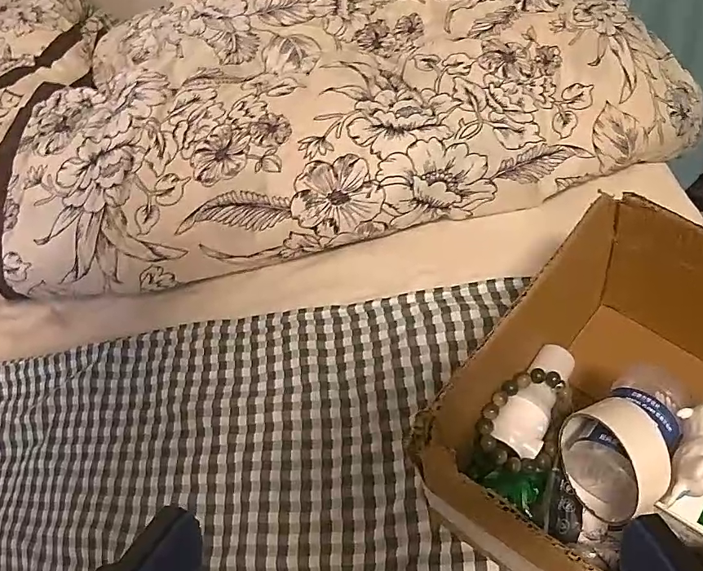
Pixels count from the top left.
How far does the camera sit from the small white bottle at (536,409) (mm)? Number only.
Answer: 313
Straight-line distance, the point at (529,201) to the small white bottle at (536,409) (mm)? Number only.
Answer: 292
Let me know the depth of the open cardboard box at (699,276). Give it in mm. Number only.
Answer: 319
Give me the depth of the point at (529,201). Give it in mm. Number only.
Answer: 532
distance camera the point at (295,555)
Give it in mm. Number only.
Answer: 333
